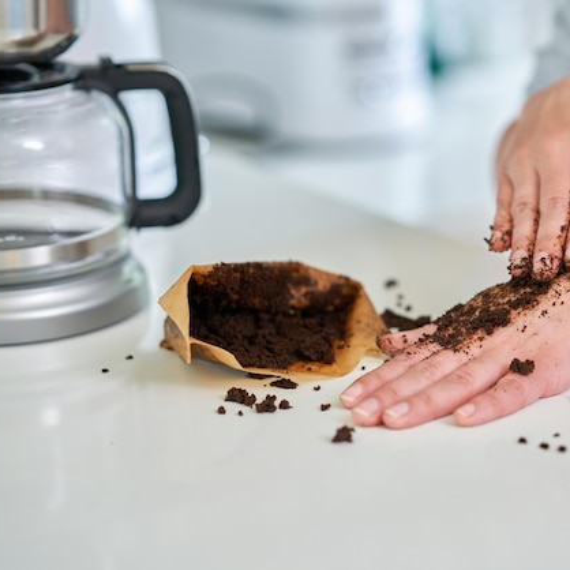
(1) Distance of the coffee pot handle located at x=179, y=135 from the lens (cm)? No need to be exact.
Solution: Approximately 94cm.
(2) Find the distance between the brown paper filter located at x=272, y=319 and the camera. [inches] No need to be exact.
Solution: Depth: 34in.
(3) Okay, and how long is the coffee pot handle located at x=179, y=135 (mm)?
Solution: Roughly 94mm at its longest.
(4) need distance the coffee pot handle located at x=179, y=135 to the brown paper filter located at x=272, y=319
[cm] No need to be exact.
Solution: Somewhere around 14cm.
